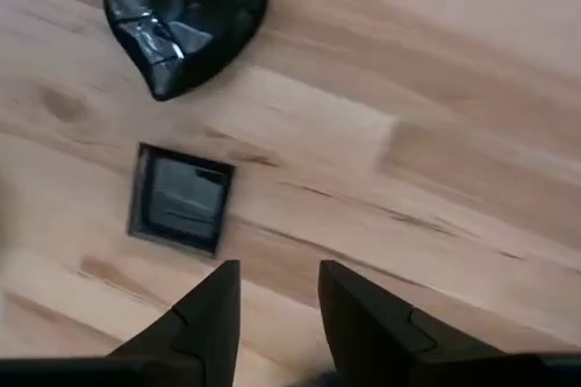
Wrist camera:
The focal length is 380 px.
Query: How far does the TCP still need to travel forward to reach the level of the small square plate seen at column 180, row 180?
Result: About 0.137 metres
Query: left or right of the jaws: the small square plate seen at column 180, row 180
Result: Left
